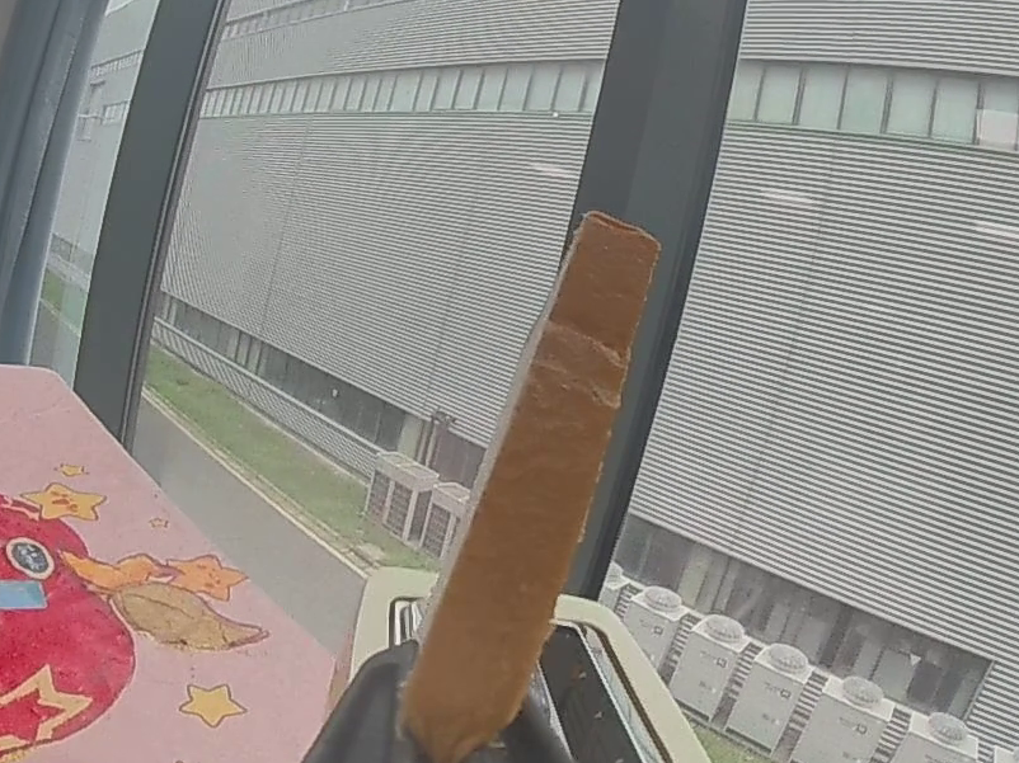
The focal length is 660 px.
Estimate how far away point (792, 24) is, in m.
0.630
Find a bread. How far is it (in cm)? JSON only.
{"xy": [492, 610], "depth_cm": 6.8}
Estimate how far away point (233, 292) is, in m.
1.379
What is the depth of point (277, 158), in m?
1.316
